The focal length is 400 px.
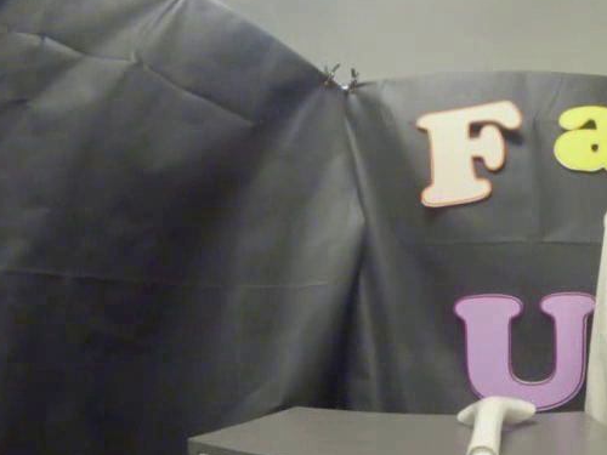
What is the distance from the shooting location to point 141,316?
1.816ft

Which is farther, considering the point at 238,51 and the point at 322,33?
the point at 322,33

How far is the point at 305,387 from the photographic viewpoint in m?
0.68

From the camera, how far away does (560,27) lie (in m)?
1.76

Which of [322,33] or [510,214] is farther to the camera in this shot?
[322,33]

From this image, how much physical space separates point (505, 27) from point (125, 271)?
2389 millimetres

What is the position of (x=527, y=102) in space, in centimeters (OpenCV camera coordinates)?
(55.3, -42.3, 91.7)

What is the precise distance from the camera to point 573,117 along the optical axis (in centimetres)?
83.8

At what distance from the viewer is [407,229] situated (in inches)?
35.67

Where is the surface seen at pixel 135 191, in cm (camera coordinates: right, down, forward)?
(-26.8, -7.7, 58.0)

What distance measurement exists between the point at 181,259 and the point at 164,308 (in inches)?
3.71

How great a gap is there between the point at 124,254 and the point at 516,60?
251.8 centimetres

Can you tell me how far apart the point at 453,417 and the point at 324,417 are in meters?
0.20

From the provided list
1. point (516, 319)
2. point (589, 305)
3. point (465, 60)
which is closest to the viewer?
point (589, 305)

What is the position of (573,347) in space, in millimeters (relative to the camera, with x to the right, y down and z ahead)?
(537, 270, 630)

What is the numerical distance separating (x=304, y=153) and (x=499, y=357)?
2.258ft

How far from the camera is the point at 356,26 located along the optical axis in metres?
2.14

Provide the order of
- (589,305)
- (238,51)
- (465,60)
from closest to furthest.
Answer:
1. (589,305)
2. (238,51)
3. (465,60)

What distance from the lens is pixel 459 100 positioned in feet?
3.28

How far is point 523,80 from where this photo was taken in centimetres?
95.9

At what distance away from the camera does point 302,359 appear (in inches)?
27.54

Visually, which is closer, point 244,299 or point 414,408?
point 244,299

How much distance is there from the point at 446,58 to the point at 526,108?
1.61m
